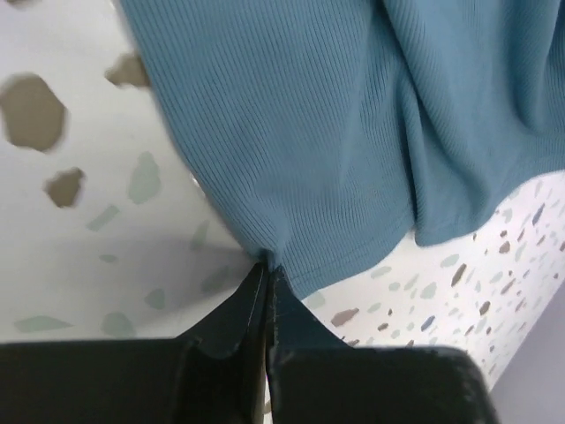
closest between the spot at (371,119) and the spot at (47,336): The spot at (47,336).
the spot at (357,20) vs the spot at (350,265) farther: The spot at (350,265).
the spot at (225,218) camera depth: 13.0 cm.
